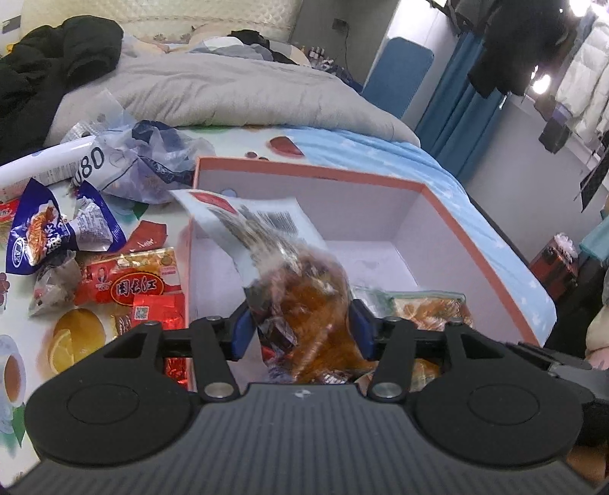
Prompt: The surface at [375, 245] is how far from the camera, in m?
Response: 0.427 meters.

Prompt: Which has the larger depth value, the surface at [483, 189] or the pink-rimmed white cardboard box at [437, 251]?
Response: The surface at [483, 189].

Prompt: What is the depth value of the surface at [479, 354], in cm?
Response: 7.3 centimeters.

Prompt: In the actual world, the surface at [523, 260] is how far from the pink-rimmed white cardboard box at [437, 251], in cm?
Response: 188.2 centimeters.

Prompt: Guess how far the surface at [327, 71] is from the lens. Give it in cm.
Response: 169.2 centimeters.

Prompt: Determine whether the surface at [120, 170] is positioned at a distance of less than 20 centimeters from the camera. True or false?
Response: False.

